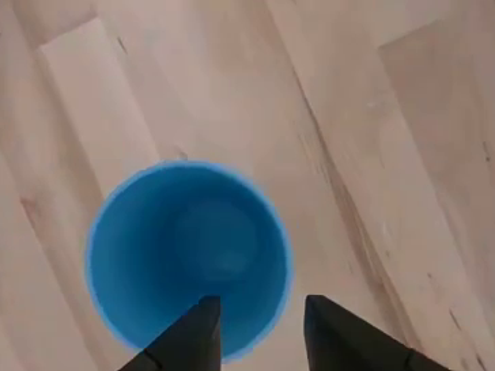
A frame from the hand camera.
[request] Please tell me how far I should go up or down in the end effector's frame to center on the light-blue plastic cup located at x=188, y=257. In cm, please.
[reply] Down by 5 centimetres.
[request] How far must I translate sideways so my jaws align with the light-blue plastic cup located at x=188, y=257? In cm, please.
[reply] Left by 4 centimetres.
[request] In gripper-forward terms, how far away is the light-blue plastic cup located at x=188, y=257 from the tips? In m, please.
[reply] 0.15 metres.
